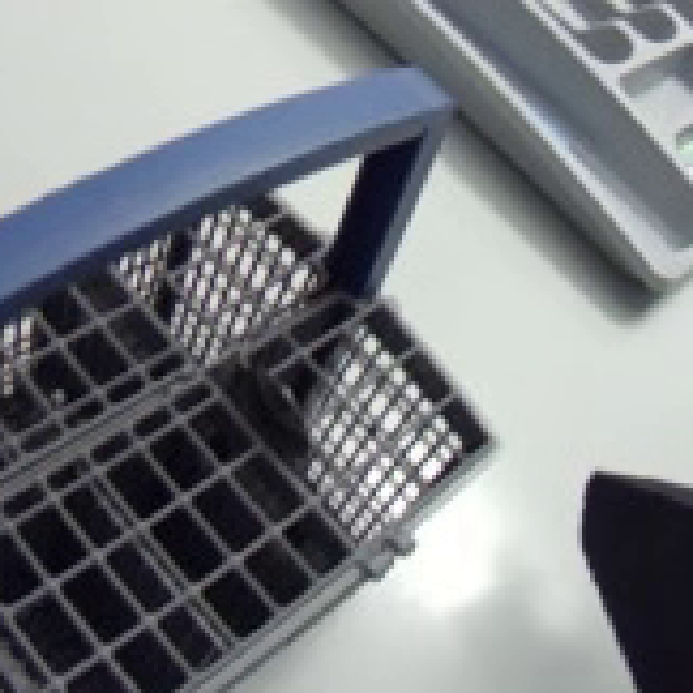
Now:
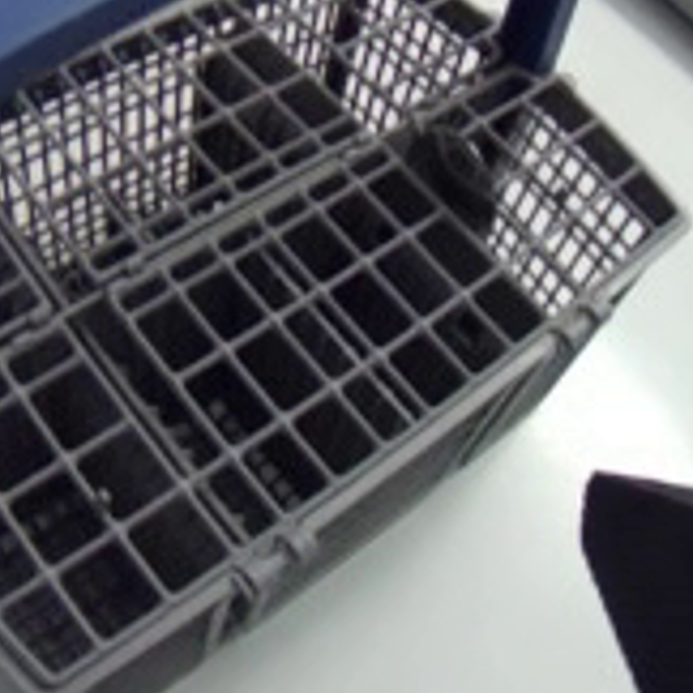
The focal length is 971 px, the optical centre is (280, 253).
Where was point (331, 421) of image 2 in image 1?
[147, 653]
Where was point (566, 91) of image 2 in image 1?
[389, 317]
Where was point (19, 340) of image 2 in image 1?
out of view
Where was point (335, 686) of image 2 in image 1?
out of view
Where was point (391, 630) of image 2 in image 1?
out of view
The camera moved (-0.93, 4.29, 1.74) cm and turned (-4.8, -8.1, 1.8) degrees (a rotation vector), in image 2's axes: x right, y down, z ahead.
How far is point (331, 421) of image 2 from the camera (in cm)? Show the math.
In image 1: (147, 653)
Lens distortion: too large to triangulate
Depth by eye ≈ 22.4 cm
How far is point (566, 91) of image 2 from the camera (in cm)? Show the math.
In image 1: (389, 317)
Lens distortion: too large to triangulate
Depth by eye ≈ 28.5 cm
